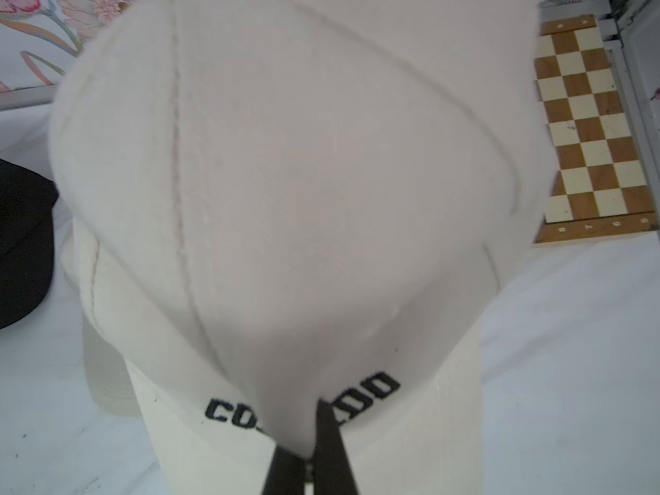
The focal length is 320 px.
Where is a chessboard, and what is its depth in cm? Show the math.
Position in the image: (583, 125)
Opposite edges: (572, 17), (597, 235)
Apparent size = sqrt((597 - 572)^2 + (235 - 17)^2) = 219 px
True size: about 23.8 cm
Distance from the camera = focal length * true size / apparent size = 320 * 23.8 / 219 = 34.8 cm
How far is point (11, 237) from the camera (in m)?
0.400
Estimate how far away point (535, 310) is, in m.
0.345
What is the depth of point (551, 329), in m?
0.340
